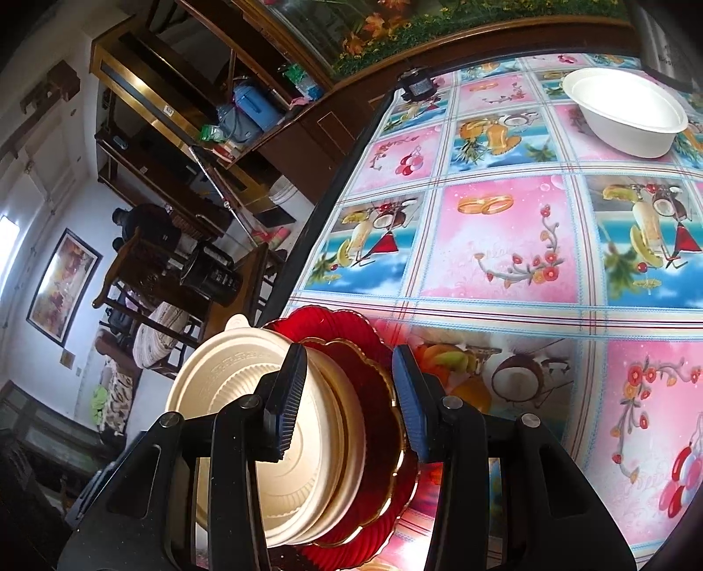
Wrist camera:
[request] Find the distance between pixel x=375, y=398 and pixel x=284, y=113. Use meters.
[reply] Roughly 1.613 m
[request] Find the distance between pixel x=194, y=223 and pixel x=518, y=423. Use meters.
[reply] Roughly 3.724 m
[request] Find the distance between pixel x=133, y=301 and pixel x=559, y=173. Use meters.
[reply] Roughly 3.293 m
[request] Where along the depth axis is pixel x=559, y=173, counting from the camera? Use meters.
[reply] Roughly 0.166 m
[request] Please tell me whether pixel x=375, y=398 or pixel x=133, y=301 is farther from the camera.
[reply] Pixel x=133, y=301
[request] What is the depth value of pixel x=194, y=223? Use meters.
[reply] Roughly 3.051 m
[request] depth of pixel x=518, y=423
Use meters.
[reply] Roughly 0.064 m
